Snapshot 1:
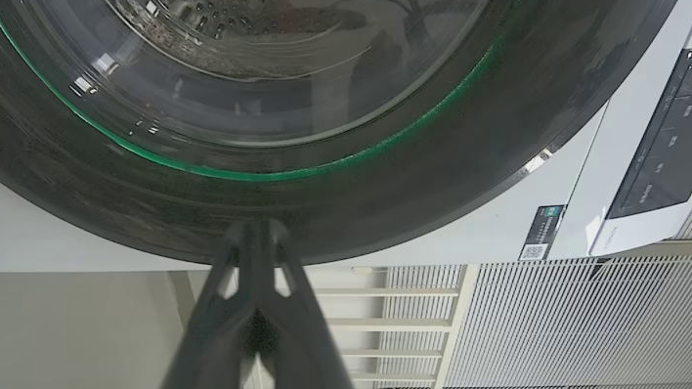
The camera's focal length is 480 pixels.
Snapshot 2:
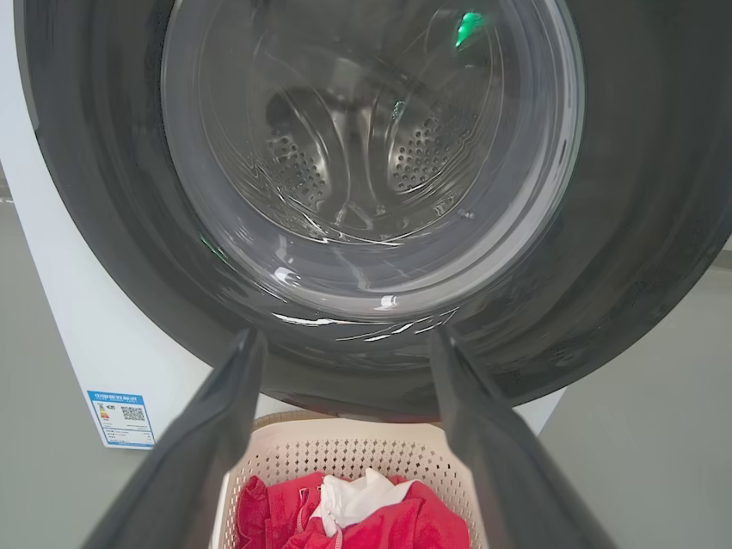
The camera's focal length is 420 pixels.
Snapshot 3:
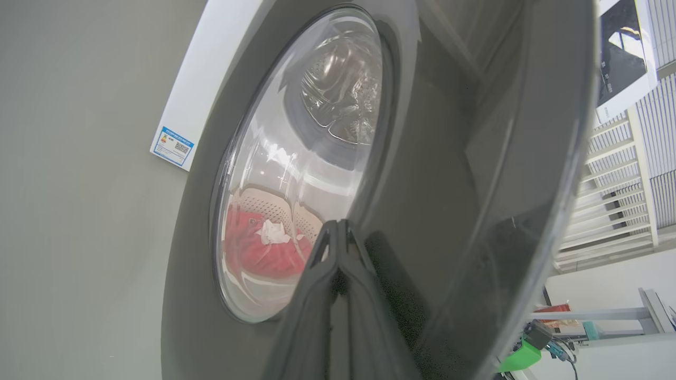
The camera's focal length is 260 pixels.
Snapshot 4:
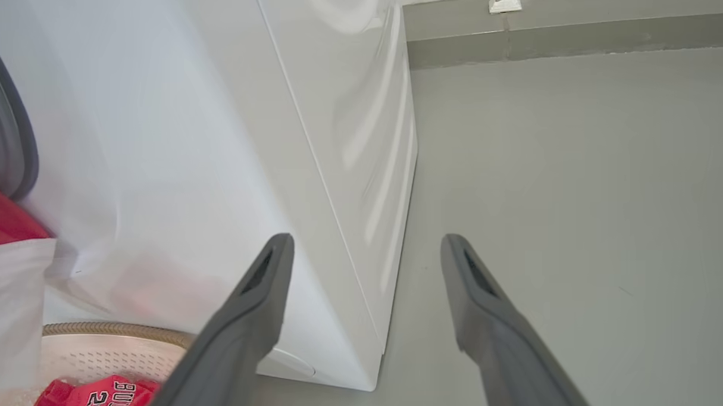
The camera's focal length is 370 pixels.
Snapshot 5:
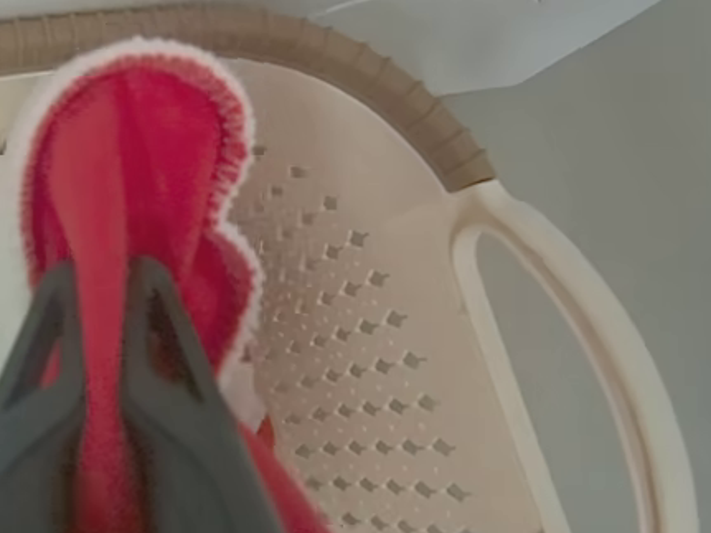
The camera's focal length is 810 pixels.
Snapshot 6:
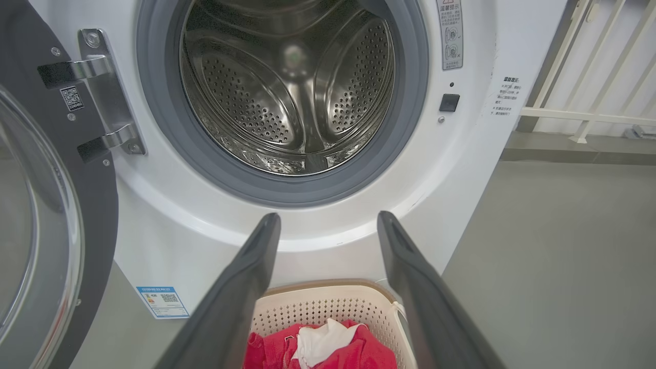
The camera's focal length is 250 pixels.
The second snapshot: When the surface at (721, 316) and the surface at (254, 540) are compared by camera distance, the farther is the surface at (721, 316).
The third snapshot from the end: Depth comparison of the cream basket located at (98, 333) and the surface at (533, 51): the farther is the surface at (533, 51).
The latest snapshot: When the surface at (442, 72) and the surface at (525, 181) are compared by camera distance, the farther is the surface at (525, 181).
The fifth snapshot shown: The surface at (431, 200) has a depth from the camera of 8.2 inches.
